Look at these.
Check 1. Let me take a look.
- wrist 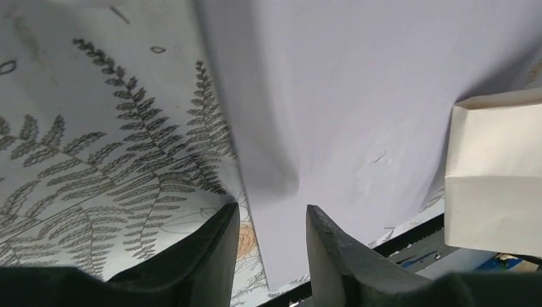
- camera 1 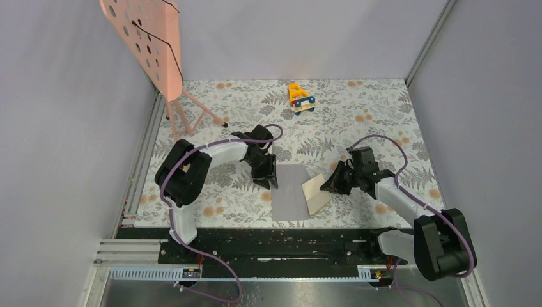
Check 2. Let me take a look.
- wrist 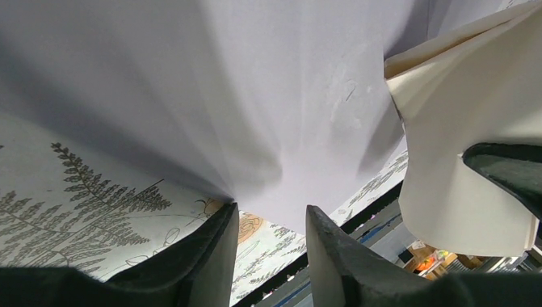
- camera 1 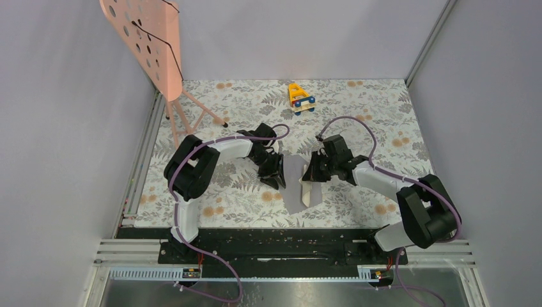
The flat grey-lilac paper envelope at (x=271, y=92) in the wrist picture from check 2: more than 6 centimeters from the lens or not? Yep
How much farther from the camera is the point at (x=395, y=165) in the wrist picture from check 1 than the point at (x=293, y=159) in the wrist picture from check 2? 3.7 centimeters
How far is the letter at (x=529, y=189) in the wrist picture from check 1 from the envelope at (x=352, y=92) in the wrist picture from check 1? Approx. 14.4 centimeters
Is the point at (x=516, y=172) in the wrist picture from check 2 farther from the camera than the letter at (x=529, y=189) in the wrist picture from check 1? Nope
